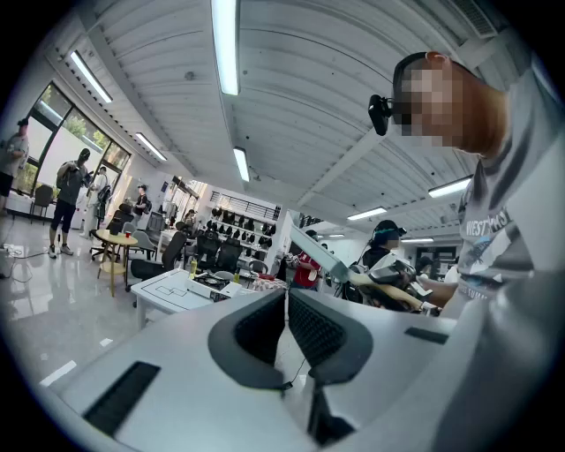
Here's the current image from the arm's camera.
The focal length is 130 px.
### Less than 82 cm between the lens and the point at (360, 123)? Yes or no?
No.

### closer to camera: the stove at pixel (214, 282) or the point at (171, 169)?
The stove at pixel (214, 282).

### Camera distance of the point at (357, 167) in centimetres? Round it.
212 cm.

### What's the depth of the point at (218, 257) in this frame in centimetres? Round it.
287 cm.

